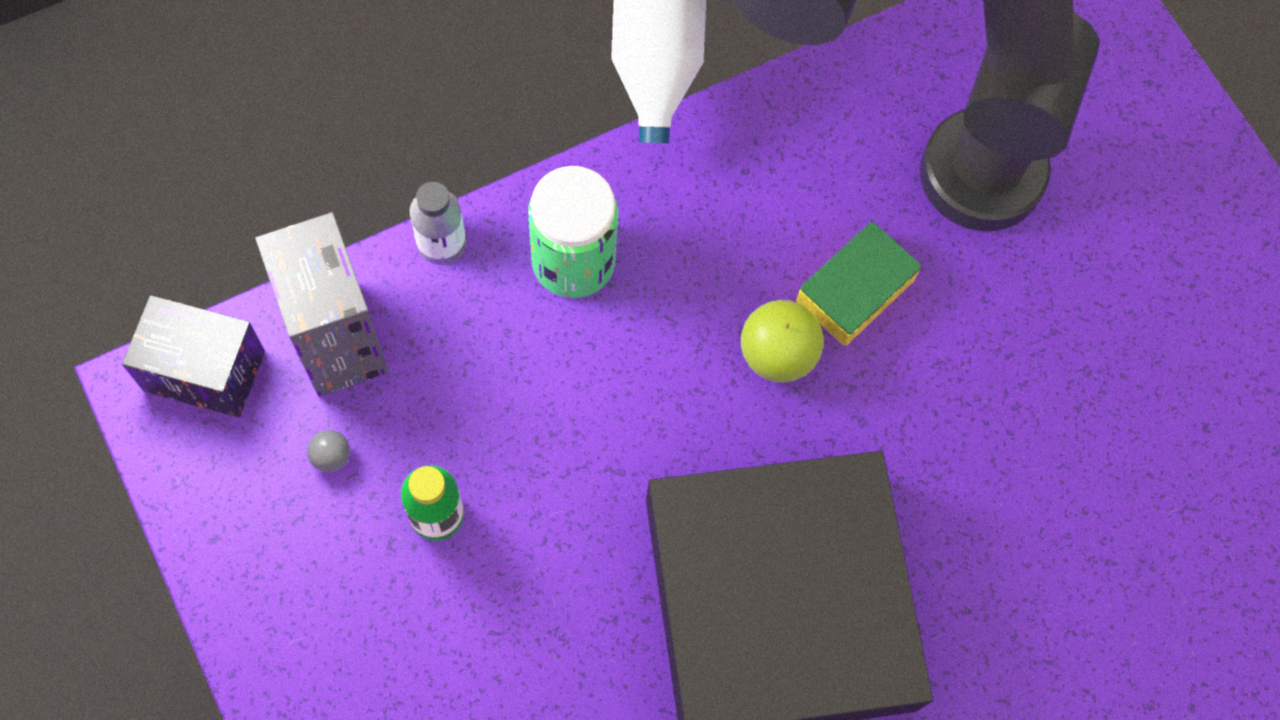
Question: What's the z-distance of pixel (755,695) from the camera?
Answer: 4.4 ft

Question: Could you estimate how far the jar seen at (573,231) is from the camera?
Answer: 4.6 ft

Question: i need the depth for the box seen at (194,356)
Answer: 4.6 ft

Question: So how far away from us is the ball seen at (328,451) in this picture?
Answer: 4.7 ft

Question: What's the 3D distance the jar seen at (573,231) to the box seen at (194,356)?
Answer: 1.2 ft

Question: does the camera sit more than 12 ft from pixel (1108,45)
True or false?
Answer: false

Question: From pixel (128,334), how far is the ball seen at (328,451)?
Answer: 3.5 ft

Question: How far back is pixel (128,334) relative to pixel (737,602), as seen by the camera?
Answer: 3.3 ft

